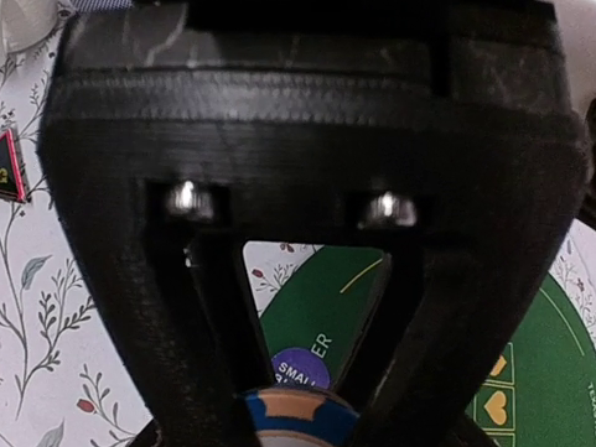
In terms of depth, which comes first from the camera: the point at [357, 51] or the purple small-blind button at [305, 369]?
Between the purple small-blind button at [305, 369] and the point at [357, 51], the nearer to the camera turns out to be the point at [357, 51].
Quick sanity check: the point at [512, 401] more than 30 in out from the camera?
Nope.
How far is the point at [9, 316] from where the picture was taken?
The point at [9, 316] has a depth from the camera of 8.4 in.
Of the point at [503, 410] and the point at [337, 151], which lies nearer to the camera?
In the depth comparison of the point at [503, 410] and the point at [337, 151], the closer one is the point at [337, 151].
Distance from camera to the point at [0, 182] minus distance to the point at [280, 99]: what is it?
The range offset of the point at [0, 182] beyond the point at [280, 99] is 7.9 in.
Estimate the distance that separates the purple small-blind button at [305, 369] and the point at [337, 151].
Going straight from the purple small-blind button at [305, 369] to the point at [337, 151] covers 10.2 in.
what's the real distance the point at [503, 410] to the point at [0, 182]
The 3D distance between the point at [503, 410] and the point at [0, 182] comes to 17.5 in.
